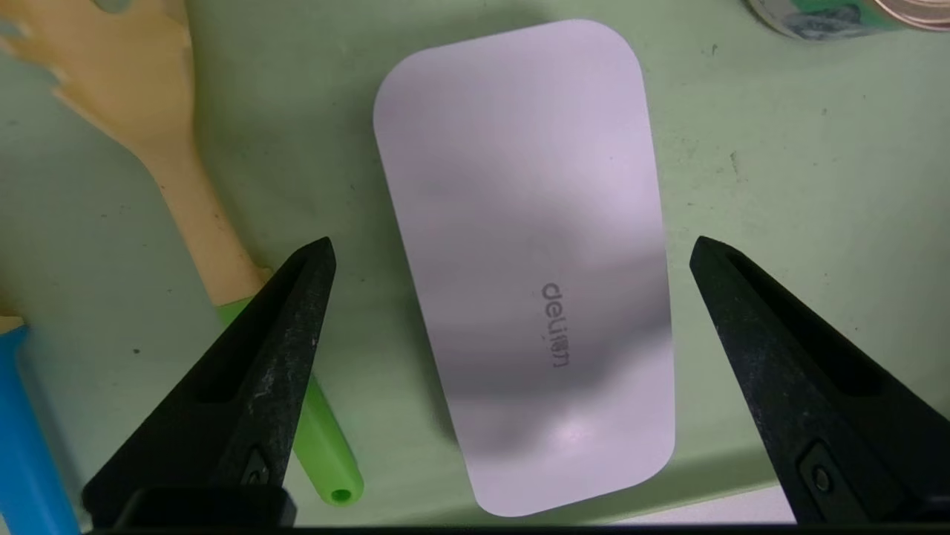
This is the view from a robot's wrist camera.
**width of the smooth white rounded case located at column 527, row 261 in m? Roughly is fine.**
0.06 metres

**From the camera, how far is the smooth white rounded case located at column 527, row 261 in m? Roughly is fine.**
0.11 metres

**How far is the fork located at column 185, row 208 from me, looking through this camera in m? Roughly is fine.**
0.12 metres

